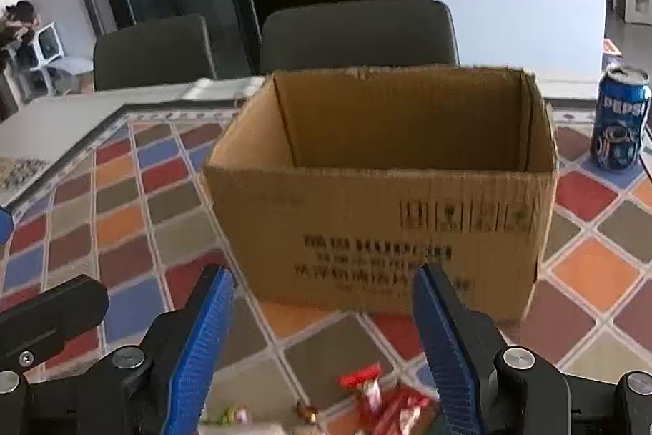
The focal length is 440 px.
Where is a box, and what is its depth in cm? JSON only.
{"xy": [345, 179], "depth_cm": 25.8}
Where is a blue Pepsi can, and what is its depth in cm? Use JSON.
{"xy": [623, 92], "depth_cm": 37.3}
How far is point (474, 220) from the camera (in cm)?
24.8
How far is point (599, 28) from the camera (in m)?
1.222
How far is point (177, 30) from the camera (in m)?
0.978
